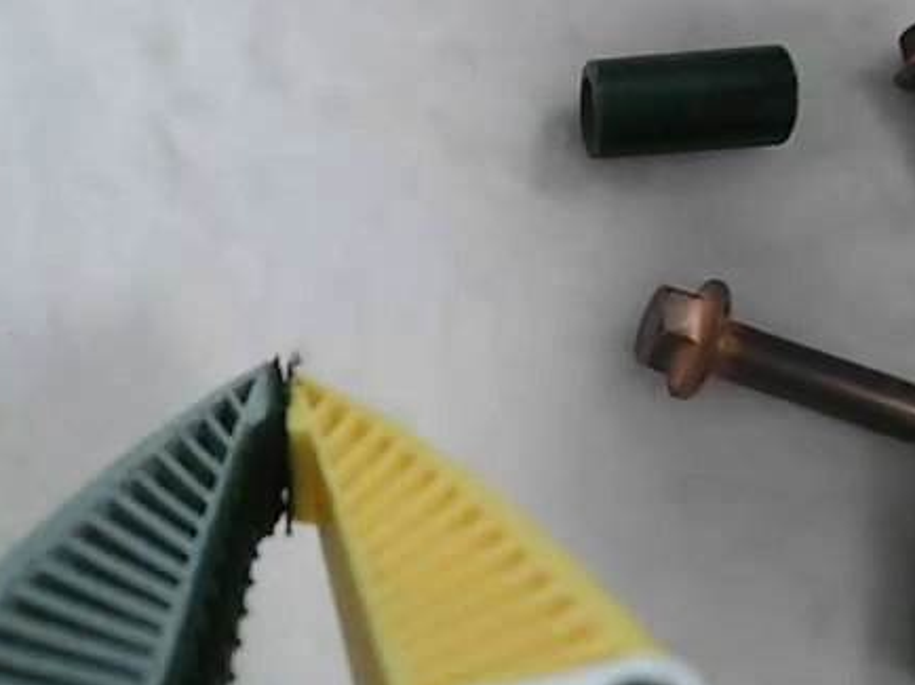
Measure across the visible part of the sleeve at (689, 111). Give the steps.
Real size ≈ 1.9 cm
Opposite edges: (685, 53), (693, 150)
Size in pixels = √((693 - 685)² + (150 - 53)²) = 97 px
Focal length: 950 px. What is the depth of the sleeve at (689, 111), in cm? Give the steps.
Distance = focal length · real size / size in pixels = 950 · 1.9 / 97 = 18.6 cm
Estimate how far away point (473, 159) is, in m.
0.198
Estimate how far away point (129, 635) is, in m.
0.089
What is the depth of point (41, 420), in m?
0.194
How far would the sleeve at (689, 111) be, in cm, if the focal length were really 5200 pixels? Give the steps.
Distance = focal length · real size / size in pixels = 5200 · 1.9 / 97 = 101.9 cm
